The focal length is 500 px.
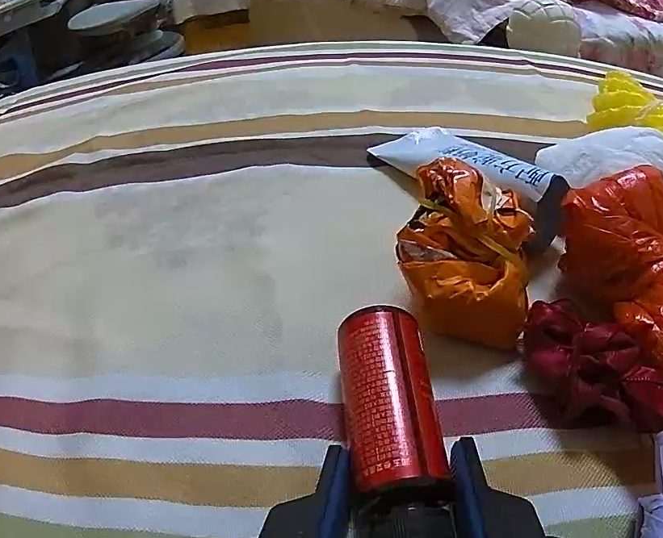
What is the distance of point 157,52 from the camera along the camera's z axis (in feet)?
6.796

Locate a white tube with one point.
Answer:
(474, 160)

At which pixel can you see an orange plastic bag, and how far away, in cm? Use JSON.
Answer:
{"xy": [644, 273], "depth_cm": 13.2}

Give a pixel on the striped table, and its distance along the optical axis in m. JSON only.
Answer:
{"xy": [70, 297], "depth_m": 0.177}

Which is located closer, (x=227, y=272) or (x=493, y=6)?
(x=227, y=272)

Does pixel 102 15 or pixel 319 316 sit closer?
pixel 319 316

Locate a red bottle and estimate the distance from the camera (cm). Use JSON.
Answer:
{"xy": [389, 402], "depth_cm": 11.3}

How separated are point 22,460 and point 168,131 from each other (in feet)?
0.643

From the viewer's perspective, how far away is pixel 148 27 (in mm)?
2160

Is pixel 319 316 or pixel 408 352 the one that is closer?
pixel 408 352

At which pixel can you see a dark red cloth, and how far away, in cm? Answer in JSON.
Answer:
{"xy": [603, 369], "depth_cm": 11.6}

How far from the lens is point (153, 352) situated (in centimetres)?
15.5

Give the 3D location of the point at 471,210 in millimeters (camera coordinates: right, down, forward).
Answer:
(40, -18, 141)

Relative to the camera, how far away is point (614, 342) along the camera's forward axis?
4.66 inches

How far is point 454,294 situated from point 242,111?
0.636 ft

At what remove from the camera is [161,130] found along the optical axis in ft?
0.889

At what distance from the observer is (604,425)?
4.94 inches

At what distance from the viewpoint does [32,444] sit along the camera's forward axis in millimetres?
131

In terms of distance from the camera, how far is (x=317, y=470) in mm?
123

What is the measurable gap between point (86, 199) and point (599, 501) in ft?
0.814

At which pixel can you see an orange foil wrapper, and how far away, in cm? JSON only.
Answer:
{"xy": [466, 264], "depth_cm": 14.1}

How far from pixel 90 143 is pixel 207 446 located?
220 mm

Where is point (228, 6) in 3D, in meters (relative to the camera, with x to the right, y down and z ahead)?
(-0.619, -1.501, 2.505)
